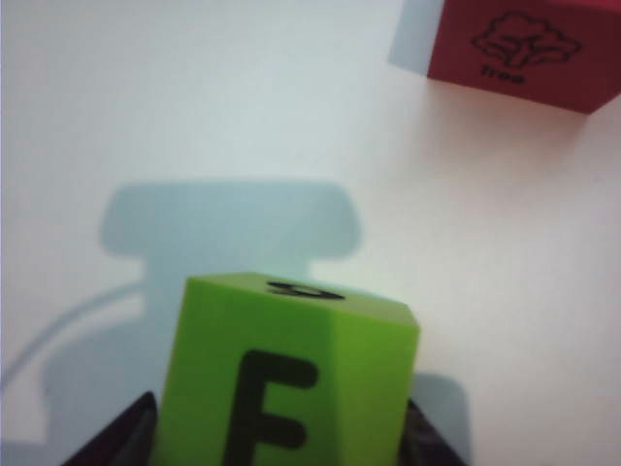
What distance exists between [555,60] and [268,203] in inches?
3.48

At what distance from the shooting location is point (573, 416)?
5.01 inches

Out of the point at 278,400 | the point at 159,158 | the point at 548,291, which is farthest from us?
the point at 159,158

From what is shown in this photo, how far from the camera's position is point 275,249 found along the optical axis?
0.143m

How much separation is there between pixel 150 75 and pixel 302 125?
0.056 m

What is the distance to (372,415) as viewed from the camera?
0.086m

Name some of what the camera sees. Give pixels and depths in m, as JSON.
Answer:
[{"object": "green block", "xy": [292, 373], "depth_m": 0.088}, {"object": "pink block", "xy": [509, 44], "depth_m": 0.106}]

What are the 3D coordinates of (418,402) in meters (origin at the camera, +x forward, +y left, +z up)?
(0.134, -0.030, -0.051)

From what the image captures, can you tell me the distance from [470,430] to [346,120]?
0.102 m

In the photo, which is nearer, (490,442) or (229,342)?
(229,342)

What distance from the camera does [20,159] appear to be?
0.518 ft

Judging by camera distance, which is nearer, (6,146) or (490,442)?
(490,442)

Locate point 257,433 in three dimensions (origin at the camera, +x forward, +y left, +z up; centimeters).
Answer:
(8.8, 1.2, -4.0)

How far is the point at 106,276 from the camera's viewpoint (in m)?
0.151

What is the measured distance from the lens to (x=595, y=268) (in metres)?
0.128

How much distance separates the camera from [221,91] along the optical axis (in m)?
0.148

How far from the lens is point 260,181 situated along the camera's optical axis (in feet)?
0.474

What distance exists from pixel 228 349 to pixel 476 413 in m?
0.082
